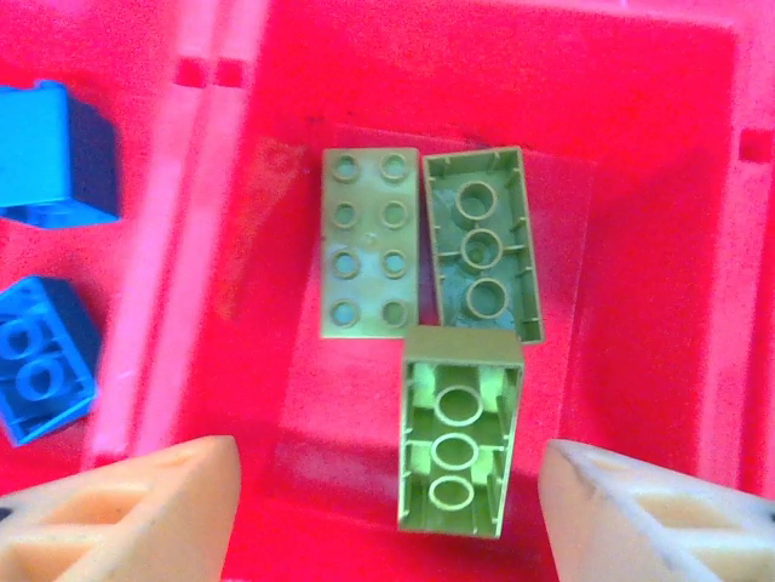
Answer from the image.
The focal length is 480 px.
Is the pointing axis of your fingers within 2 inches of the green brick located at (464, 372)?
yes

Could you tell me how far to the left or right the small blue brick located at (50, 338) is from the fingers?
left 4.7 inches

What's the along-axis gap between the gripper tips and the small blue brick located at (50, 338)?
2.7 inches

Is the gripper going to be short of the green brick located at (464, 372) even after moving 3.3 inches in the direction it points?
no

